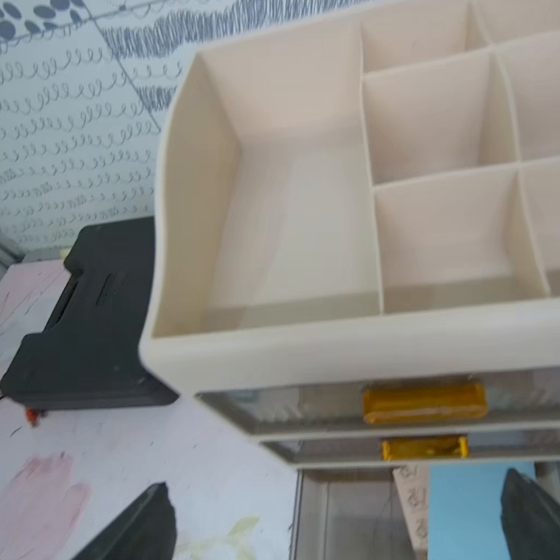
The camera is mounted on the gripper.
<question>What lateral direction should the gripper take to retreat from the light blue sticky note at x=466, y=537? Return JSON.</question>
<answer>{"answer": "left"}</answer>
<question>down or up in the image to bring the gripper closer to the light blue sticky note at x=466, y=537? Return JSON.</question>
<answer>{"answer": "down"}</answer>
